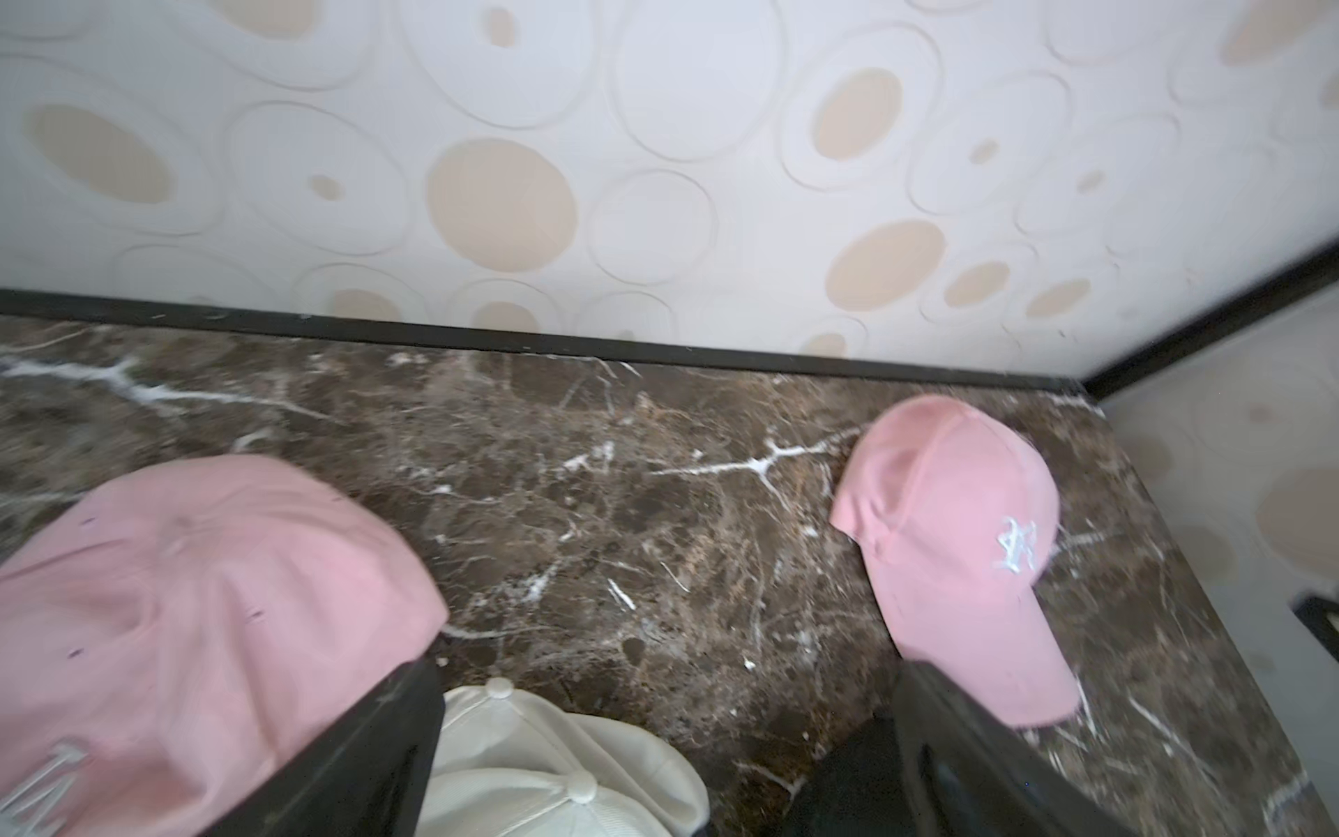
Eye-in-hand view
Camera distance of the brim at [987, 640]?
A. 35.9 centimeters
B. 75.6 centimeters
A

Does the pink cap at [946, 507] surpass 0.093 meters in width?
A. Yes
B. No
A

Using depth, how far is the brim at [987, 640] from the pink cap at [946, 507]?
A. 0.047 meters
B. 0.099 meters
B

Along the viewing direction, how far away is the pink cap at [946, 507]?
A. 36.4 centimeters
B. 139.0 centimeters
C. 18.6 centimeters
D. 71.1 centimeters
A

